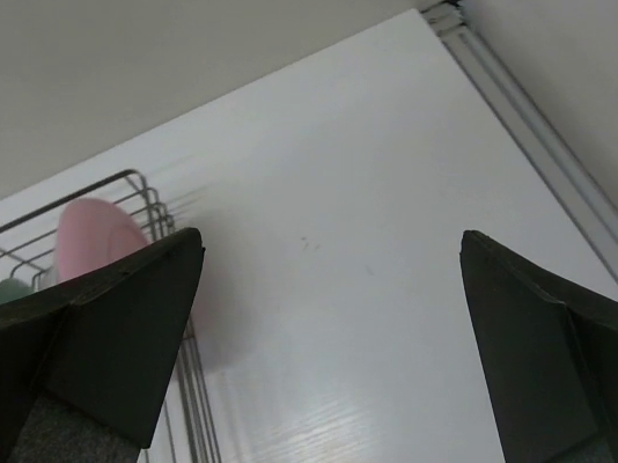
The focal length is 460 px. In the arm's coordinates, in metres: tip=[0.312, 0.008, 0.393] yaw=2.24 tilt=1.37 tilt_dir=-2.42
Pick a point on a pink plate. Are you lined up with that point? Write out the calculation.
Pink plate: at (96, 234)
Going straight down, the gripper lands at: (432, 368)
Error right in the image ≈ -0.289 m
Error up in the image ≈ 0.104 m
Image right, in the arm's axes = (cos(yaw), sin(yaw)) = (cos(2.24), sin(2.24)) = (-0.620, 0.784)
Image up, in the arm's axes = (-sin(yaw), cos(yaw)) = (-0.784, -0.620)
Move = error right × image right + error up × image up = -0.289 × (-0.620, 0.784) + 0.104 × (-0.784, -0.620) = (0.098, -0.291) m
Target = tip + move = (0.312, 0.008) + (0.098, -0.291) = (0.410, -0.283) m
Distance to move = √(0.098² + (-0.291)²) = 0.307 m
Lined up (within 0.02 m)? 0.307 ≥ 0.02, so no
